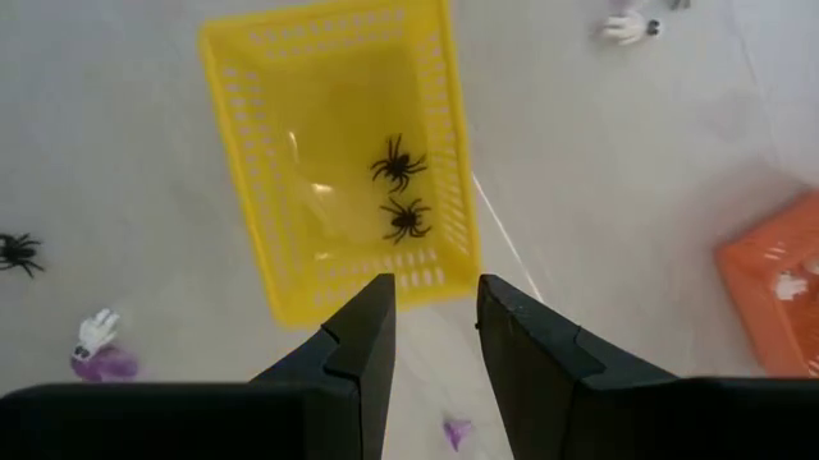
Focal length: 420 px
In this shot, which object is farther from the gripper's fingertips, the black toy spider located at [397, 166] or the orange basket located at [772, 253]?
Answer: The orange basket
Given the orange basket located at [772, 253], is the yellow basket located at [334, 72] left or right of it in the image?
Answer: Left
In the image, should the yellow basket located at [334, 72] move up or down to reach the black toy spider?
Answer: Down
